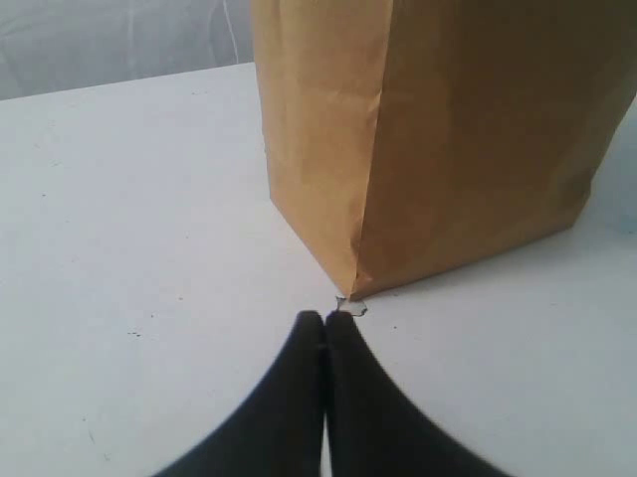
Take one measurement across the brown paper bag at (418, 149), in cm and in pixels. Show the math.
True size: about 22.8 cm
Opposite edges: (267, 149), (605, 149)
Size in the image = 605 - 267 = 338 px
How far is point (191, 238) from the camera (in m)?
0.382
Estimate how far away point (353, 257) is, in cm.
29.8
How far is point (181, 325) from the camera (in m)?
0.309
